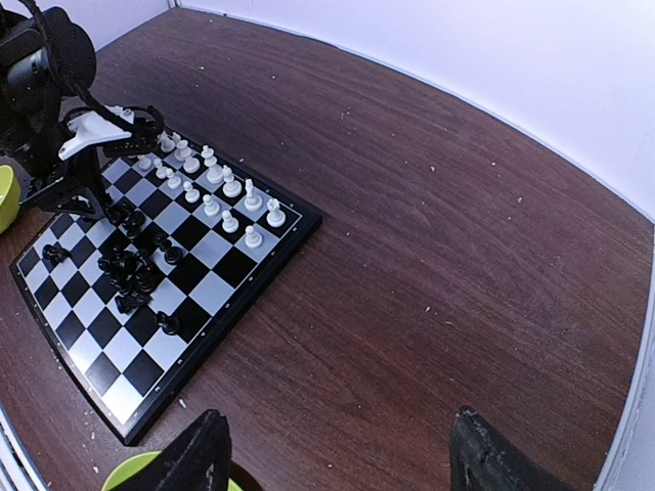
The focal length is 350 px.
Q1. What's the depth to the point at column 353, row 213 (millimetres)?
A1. 356 millimetres

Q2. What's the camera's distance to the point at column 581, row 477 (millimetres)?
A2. 214 millimetres

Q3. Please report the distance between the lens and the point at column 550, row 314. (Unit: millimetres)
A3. 299 millimetres

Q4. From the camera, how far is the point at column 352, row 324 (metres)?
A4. 0.297 metres

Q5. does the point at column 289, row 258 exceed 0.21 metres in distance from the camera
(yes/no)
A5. Yes

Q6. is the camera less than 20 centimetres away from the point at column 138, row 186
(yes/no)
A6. No

